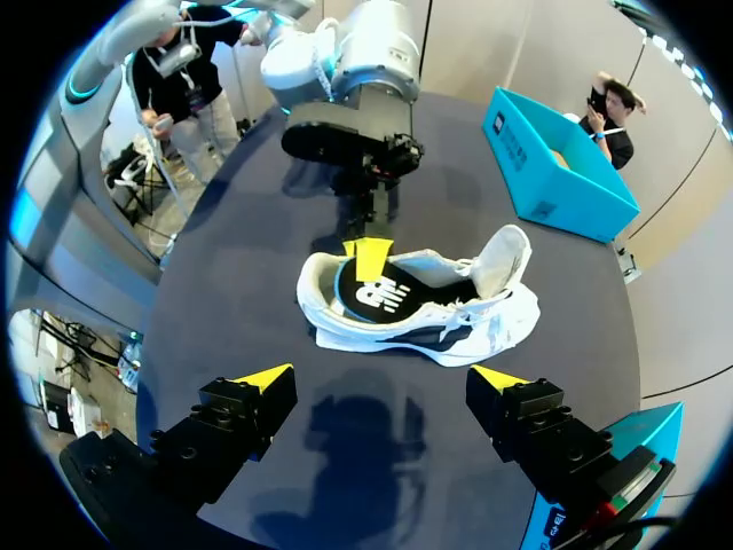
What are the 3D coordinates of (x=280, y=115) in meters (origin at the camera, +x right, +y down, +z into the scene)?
(-0.293, -0.477, 0.525)

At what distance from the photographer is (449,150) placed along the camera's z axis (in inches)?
18.36

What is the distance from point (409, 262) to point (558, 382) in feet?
0.972

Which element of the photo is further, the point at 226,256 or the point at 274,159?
the point at 274,159

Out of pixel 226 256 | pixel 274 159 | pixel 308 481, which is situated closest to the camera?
pixel 308 481

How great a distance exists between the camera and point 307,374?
0.263 meters

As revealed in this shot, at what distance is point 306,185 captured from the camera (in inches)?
15.46

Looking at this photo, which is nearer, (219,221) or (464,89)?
(219,221)

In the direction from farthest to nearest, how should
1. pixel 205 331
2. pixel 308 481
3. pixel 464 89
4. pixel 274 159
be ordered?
pixel 464 89
pixel 274 159
pixel 205 331
pixel 308 481

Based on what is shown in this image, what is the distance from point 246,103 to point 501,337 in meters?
2.524

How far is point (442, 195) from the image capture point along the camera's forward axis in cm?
39.8

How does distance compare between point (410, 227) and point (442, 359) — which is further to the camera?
point (410, 227)

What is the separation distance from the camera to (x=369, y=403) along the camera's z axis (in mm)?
253

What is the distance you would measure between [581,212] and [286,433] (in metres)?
0.598

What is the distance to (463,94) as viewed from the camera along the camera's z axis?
3.868 ft

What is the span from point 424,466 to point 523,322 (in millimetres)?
210

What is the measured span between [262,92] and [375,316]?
234.3cm

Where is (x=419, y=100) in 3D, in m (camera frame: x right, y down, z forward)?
(0.118, -0.570, 0.596)

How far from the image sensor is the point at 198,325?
0.272 m

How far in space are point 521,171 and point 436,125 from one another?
0.273 m

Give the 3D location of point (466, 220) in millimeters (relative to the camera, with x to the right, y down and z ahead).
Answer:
(141, -102, 377)

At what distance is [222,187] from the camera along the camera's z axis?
1.277 ft

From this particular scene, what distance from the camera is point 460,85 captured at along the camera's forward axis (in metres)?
1.119
